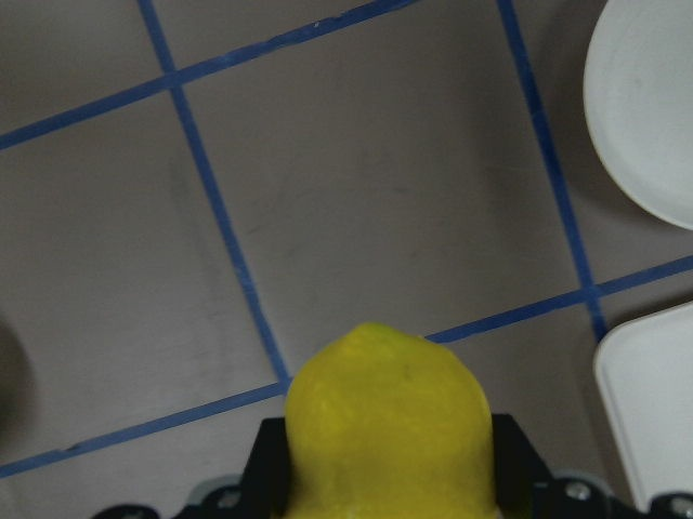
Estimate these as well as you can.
[request] Need depth of the spot at pixel x=68, y=426 from the camera.
[reply] 39.8 centimetres
[request] Let me know the depth of the spot at pixel x=515, y=224.
[reply] 36.6 centimetres
[request] Find out if the spot at pixel x=427, y=277 is farther than 19 centimetres from the camera
[reply] yes
[request] Taking the spot at pixel x=561, y=498 as the closer one, how much farther is the spot at pixel x=652, y=262?
[reply] 26.1 centimetres
